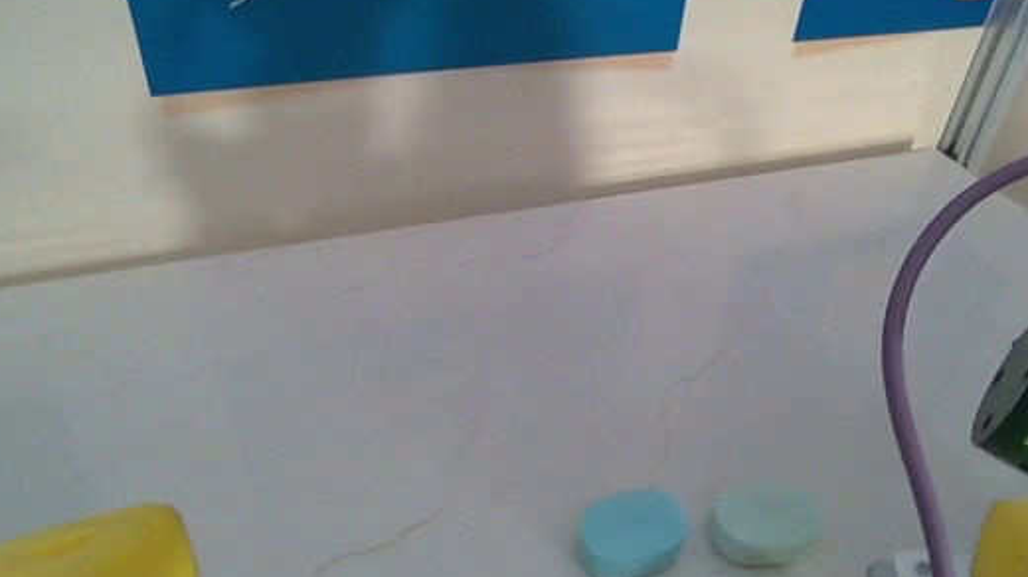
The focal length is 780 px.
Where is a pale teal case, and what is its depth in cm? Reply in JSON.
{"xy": [766, 524], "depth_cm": 42.0}
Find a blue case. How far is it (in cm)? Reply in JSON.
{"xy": [631, 534], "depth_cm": 40.5}
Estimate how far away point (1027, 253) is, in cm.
70.3
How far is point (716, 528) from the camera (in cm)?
41.9
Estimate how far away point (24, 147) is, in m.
0.520
